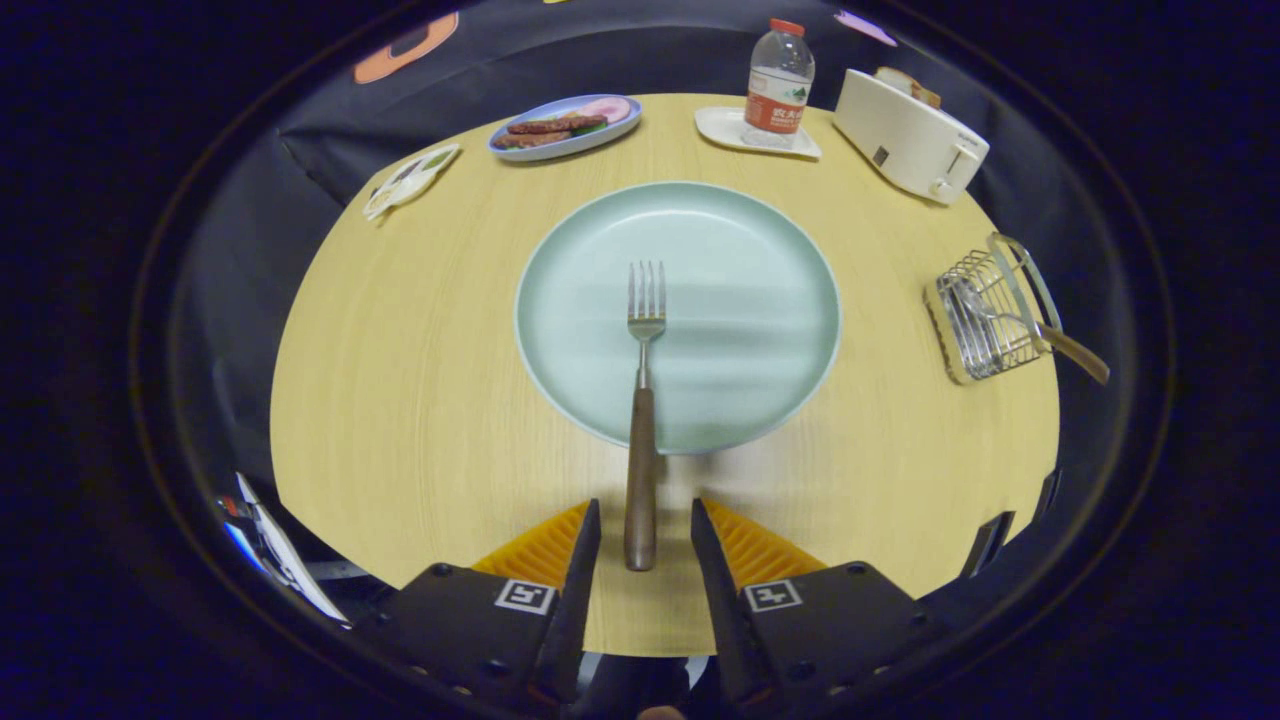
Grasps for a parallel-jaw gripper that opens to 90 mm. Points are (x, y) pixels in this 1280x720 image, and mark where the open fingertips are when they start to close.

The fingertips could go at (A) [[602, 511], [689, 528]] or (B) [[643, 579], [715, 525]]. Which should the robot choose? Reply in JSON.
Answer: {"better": "A", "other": "slips"}

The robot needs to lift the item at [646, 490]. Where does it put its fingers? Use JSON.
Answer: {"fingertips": [[611, 472], [679, 473]]}

